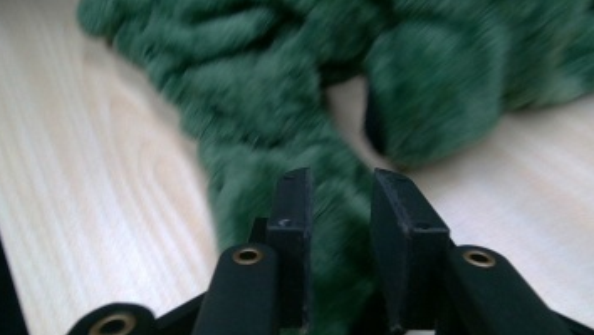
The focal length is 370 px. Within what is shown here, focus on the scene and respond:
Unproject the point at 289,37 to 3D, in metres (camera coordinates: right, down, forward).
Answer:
(-0.003, -0.054, 0.153)

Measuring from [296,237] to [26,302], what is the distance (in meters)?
0.132

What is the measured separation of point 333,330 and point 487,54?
0.327 ft

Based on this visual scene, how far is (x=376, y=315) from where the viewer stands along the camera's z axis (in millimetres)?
89

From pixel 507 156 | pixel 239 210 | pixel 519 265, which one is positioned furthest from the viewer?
pixel 507 156

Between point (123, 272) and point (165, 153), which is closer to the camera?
point (123, 272)

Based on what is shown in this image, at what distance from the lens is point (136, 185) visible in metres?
0.163

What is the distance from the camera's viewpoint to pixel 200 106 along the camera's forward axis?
0.152 meters

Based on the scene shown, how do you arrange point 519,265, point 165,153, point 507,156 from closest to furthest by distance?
1. point 519,265
2. point 507,156
3. point 165,153

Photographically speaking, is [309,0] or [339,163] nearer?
[339,163]

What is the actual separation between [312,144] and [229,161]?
3.2 cm

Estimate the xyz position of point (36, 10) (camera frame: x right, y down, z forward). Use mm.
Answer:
(-173, -104, 245)

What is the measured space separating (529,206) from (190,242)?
132 millimetres

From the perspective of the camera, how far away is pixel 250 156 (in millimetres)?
132

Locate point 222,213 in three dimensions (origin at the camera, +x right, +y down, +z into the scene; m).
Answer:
(-0.022, 0.014, 0.109)

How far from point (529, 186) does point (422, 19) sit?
0.257 feet

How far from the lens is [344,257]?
0.094 m

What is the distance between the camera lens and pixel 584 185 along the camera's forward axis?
0.138 meters

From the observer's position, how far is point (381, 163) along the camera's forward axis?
15.4 centimetres

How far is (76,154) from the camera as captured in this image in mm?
176

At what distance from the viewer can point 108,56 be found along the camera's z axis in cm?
21.1

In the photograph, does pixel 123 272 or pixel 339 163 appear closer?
pixel 339 163

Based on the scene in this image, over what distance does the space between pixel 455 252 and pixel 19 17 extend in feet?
0.980
